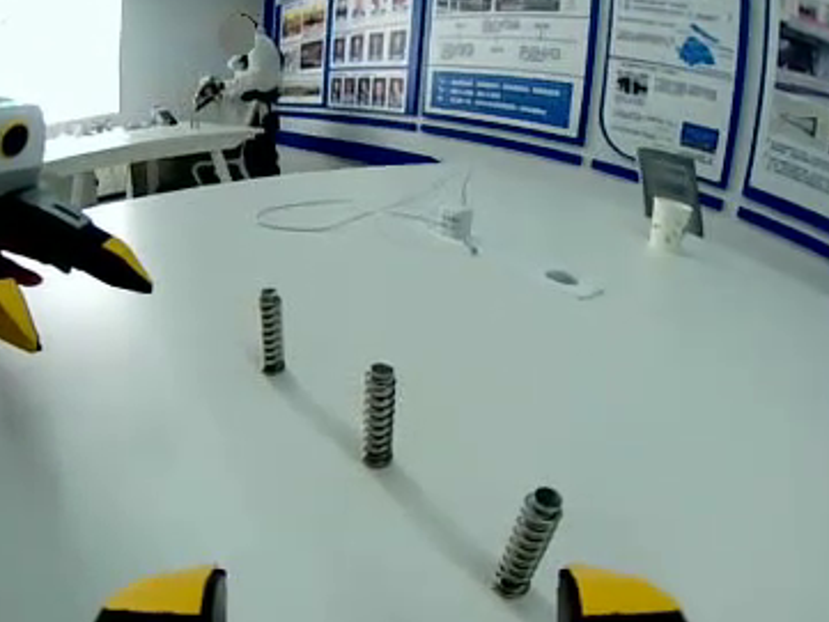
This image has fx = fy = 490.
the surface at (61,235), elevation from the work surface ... 4.0 inches.
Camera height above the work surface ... 7.1 inches.
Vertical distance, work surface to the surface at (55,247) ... 3.7 inches.
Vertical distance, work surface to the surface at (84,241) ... 3.8 inches.
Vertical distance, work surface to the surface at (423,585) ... 0.0 inches.
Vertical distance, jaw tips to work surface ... 2.6 inches.
